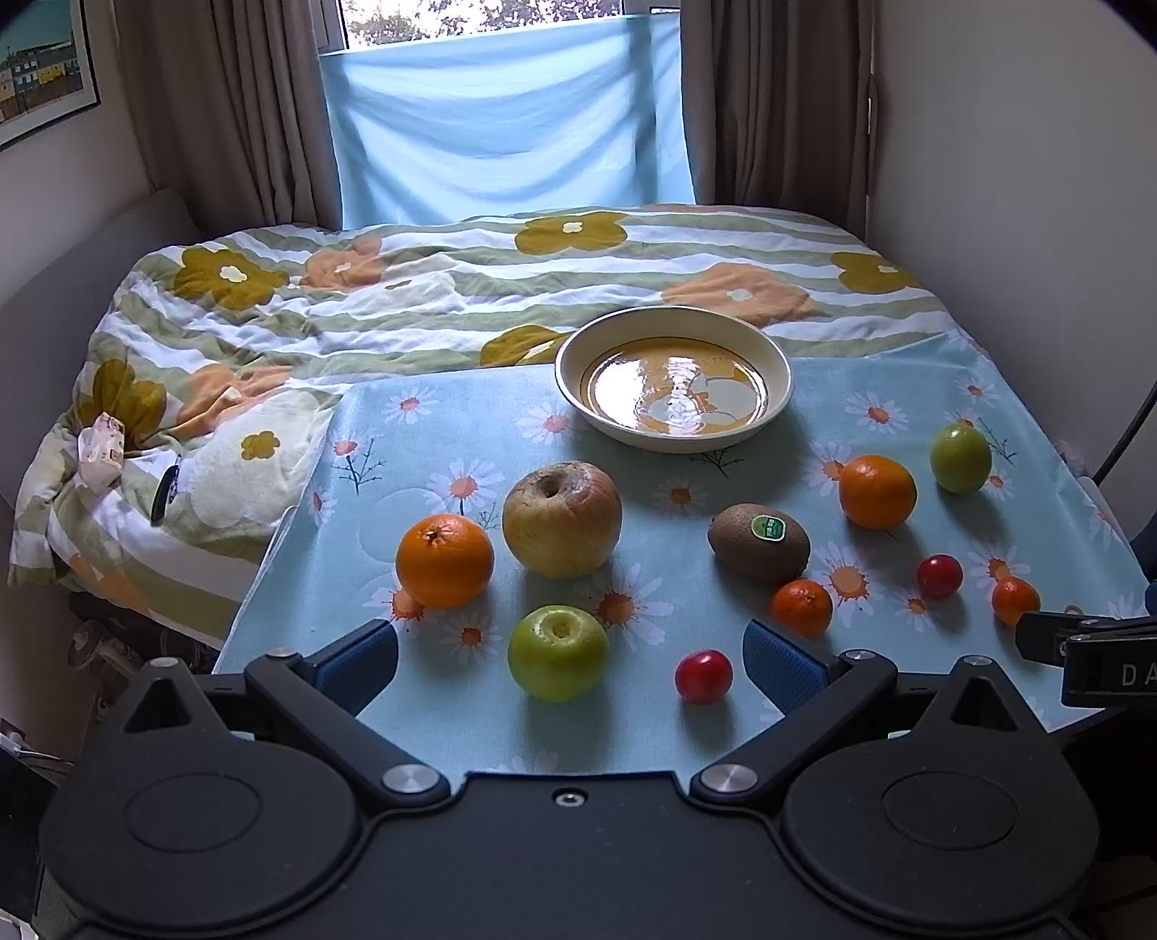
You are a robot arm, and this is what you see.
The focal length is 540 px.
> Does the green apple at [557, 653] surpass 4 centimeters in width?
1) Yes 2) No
1
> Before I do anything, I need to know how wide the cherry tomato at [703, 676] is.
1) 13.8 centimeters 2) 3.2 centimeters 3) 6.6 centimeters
2
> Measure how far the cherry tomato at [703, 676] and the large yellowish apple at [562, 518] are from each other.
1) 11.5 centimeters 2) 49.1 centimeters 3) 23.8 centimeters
1
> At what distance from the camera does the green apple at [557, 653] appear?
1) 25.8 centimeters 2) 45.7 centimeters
1
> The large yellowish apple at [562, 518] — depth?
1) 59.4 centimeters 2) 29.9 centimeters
2
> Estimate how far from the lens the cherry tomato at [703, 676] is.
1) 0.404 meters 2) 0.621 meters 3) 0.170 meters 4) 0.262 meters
4
